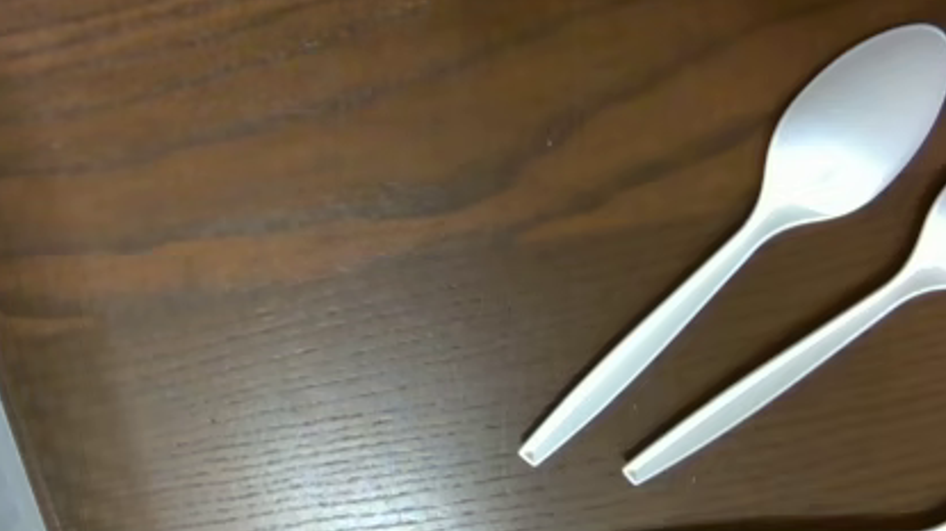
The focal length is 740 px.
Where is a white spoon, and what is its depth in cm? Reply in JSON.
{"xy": [858, 121], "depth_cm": 20.4}
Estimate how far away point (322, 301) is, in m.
0.23
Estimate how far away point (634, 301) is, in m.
0.23
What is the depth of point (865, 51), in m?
0.20
